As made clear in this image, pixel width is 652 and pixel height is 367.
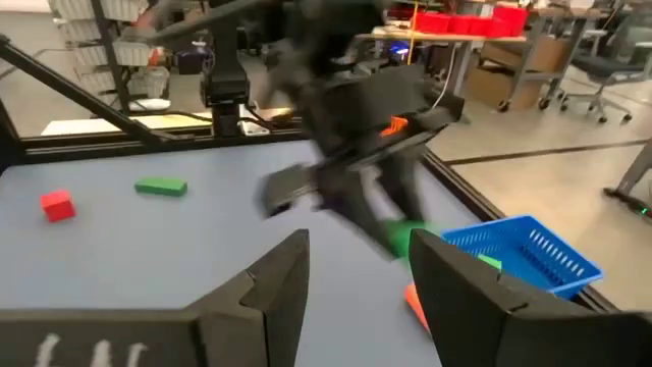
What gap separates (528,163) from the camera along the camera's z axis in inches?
98.40

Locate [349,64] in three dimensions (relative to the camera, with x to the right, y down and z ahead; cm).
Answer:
(1.8, -9.7, 26.4)

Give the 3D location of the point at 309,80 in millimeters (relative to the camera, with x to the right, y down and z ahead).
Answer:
(-15, -86, 270)

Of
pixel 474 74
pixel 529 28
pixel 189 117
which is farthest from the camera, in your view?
pixel 474 74

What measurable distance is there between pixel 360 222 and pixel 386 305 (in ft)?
0.55

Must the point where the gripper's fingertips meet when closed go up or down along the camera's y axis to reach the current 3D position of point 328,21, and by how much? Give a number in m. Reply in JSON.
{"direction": "up", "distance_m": 0.133}

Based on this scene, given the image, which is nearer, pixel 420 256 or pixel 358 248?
pixel 420 256

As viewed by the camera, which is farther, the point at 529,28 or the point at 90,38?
the point at 529,28

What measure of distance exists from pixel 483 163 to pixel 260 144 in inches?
86.67

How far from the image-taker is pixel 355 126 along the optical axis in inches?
10.02

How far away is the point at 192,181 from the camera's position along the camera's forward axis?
547mm

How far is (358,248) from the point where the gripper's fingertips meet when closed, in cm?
34.8

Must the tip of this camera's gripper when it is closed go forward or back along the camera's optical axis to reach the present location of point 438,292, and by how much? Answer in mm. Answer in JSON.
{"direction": "back", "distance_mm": 26}

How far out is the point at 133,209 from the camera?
48.0 centimetres

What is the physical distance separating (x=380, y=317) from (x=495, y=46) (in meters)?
3.73

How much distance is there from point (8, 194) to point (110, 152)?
151mm

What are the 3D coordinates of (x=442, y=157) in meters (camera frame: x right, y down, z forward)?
(0.867, -0.207, 2.474)

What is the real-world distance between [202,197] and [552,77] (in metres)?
3.86

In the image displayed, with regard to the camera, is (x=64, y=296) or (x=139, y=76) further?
(x=139, y=76)

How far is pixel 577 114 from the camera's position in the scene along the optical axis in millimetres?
3486

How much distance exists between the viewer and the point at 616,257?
170.2cm

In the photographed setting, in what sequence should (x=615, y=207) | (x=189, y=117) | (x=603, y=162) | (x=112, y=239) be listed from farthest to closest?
1. (x=603, y=162)
2. (x=615, y=207)
3. (x=189, y=117)
4. (x=112, y=239)

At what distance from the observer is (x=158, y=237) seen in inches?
17.23

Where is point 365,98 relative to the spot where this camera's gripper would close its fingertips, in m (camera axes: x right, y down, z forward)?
(0.016, -0.079, 0.122)

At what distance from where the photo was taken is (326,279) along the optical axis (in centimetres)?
40.1

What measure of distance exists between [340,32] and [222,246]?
0.31m

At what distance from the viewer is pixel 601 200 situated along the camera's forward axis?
2143 mm
